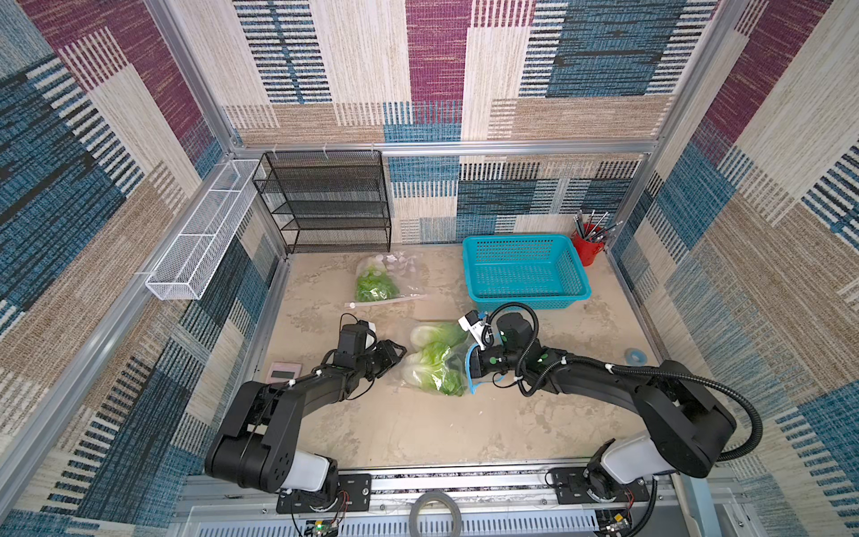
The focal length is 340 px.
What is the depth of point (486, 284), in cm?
112.1
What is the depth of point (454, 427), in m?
0.839
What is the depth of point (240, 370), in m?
0.995
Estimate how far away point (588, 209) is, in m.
1.165
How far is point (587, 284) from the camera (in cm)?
98.6
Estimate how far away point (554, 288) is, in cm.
110.4
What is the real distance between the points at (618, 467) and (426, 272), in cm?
73.8
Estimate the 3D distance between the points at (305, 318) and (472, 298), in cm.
51.6
